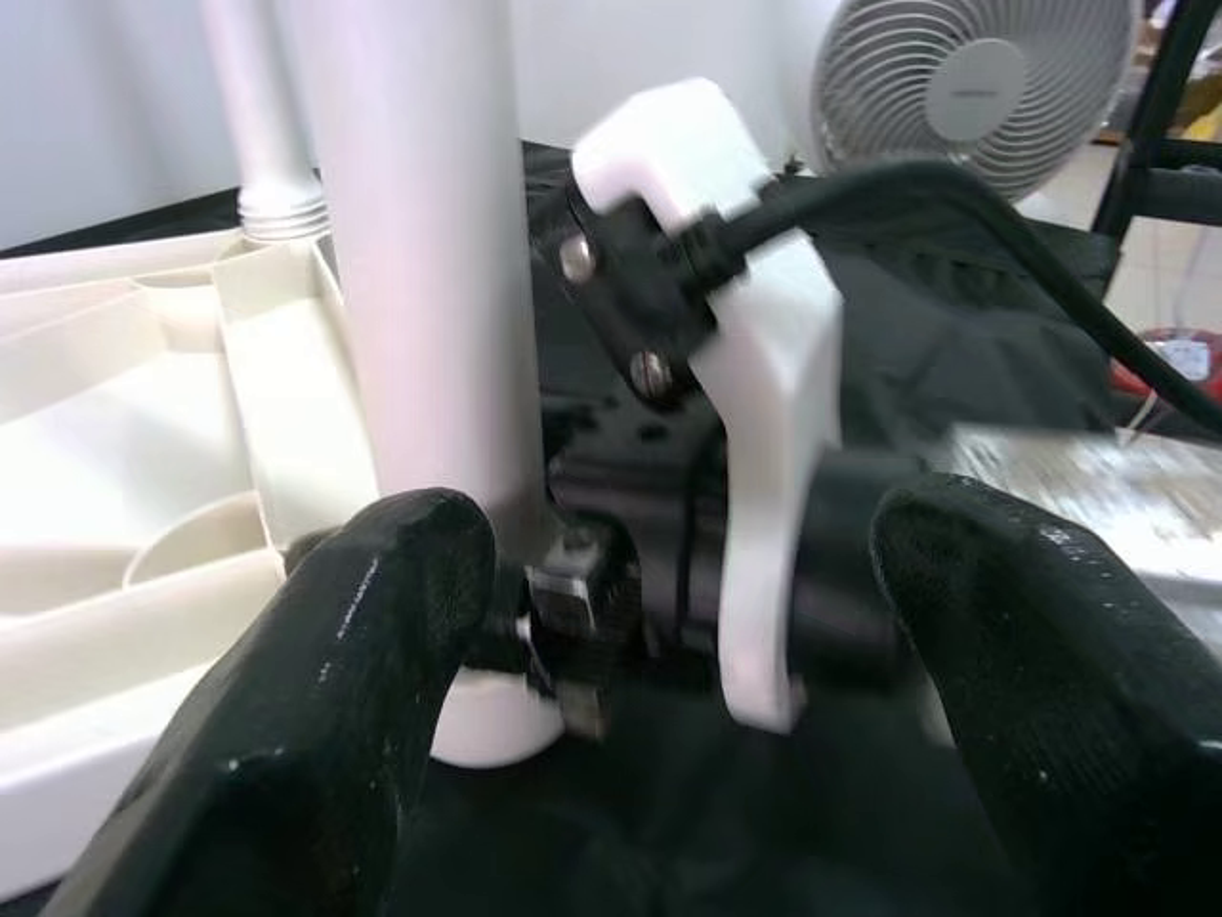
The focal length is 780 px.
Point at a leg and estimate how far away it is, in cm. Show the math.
Pixel: (413, 251)
Edge pixels: (342, 287), (527, 272)
Size in pixels = √((527 - 342)² + (287 - 272)²) = 186 px
Actual size ≈ 3.1 cm
Depth = focal length · actual size / size in pixels = 780 · 3.1 / 186 = 13.0 cm
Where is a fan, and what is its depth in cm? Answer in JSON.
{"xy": [974, 85], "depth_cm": 49.9}
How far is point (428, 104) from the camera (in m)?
0.111
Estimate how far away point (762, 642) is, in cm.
12.2
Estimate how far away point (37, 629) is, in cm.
16.8
